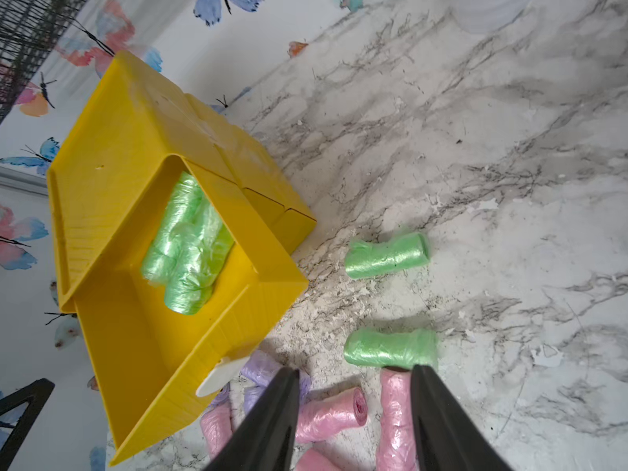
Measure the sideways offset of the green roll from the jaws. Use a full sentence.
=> The horizontal offset in the image from the tool tip to the green roll is 47 mm to the right.
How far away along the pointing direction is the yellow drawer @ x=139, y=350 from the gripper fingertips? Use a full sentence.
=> The remaining forward travel before the fingers are even with the yellow drawer is 123 mm.
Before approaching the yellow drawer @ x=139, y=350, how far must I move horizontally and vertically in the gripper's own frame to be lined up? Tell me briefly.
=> You'd move 210 mm to the left and 127 mm down.
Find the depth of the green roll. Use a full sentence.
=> From the viewpoint of this photo, the green roll is 292 mm away.
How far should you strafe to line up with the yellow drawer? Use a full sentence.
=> Relative to the jaws, the side-to-side position of the yellow drawer is 210 mm to the left.
